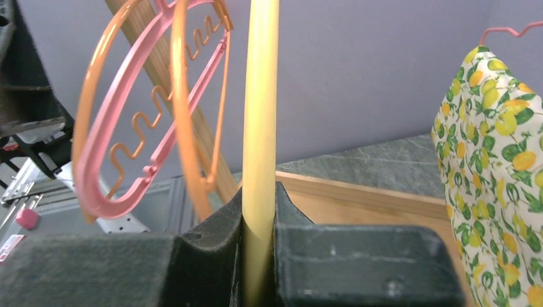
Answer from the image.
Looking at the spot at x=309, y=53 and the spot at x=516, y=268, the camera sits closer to the spot at x=516, y=268.
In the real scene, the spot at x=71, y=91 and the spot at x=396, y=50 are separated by 67.5 centimeters, point to point.
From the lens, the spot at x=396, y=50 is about 61.4 centimeters away.
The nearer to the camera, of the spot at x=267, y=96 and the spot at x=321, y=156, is the spot at x=267, y=96.
